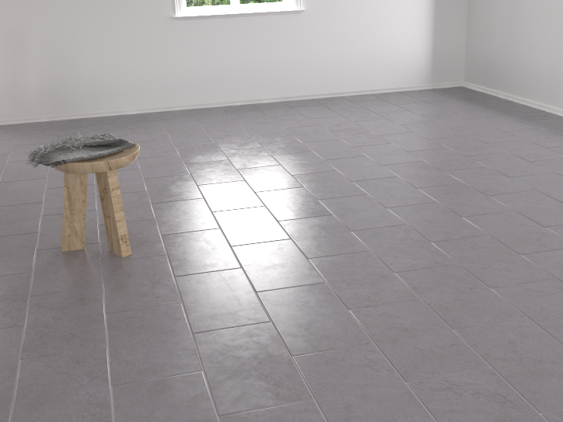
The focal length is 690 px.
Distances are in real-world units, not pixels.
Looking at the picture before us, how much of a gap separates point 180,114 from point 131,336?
3935 millimetres

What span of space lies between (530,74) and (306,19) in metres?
2.07

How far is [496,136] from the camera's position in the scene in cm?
516

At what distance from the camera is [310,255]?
10.5 feet

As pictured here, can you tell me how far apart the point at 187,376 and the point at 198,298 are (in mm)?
553

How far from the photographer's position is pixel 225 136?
5.38 m

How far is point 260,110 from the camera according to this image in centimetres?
627

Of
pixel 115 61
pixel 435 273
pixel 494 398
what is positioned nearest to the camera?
pixel 494 398

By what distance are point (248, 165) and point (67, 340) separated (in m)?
2.31

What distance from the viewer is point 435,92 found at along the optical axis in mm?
6880

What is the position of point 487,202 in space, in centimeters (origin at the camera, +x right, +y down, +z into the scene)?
(111, -5, 381)

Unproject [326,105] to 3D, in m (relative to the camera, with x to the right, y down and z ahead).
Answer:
(0.42, -0.99, 6.42)

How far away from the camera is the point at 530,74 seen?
607 cm

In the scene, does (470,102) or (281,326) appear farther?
(470,102)

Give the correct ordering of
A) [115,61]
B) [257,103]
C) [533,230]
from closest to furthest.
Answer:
[533,230], [115,61], [257,103]

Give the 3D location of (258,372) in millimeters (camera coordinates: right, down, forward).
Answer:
(-77, 532, 2297)

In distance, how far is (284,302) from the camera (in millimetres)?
2755

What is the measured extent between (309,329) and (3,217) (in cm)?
207

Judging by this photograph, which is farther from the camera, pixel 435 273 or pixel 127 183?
pixel 127 183

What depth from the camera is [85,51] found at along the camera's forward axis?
6.01 m

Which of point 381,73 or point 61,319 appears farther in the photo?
point 381,73

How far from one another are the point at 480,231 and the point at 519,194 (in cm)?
64

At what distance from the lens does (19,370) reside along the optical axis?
233cm
